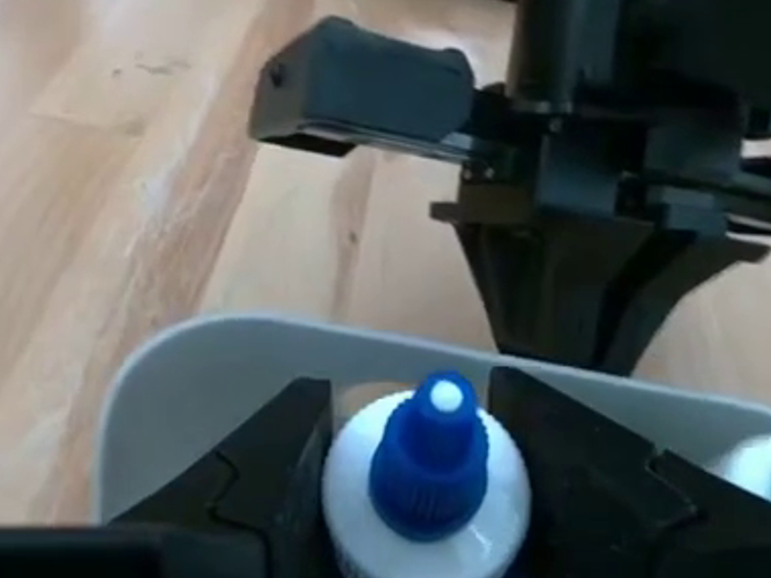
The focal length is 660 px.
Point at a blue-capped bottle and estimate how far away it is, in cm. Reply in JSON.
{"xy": [424, 469], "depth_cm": 7.3}
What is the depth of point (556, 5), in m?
0.148
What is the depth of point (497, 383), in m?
0.102
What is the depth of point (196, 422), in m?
0.125
